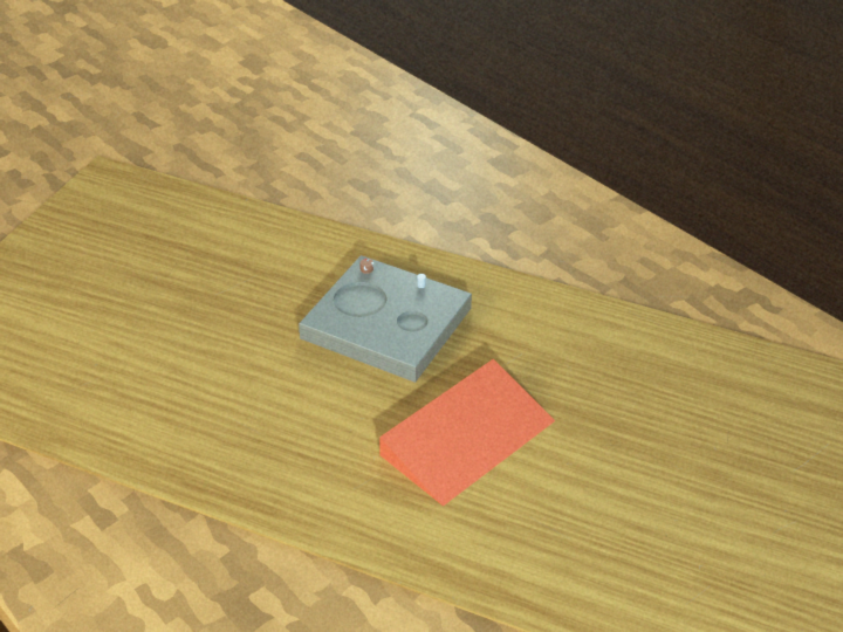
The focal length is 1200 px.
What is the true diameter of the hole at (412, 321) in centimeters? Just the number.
2
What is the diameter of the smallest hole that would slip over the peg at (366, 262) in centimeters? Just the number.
1
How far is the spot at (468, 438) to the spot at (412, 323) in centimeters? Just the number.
11
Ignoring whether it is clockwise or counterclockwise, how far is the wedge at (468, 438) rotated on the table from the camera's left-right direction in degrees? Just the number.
44
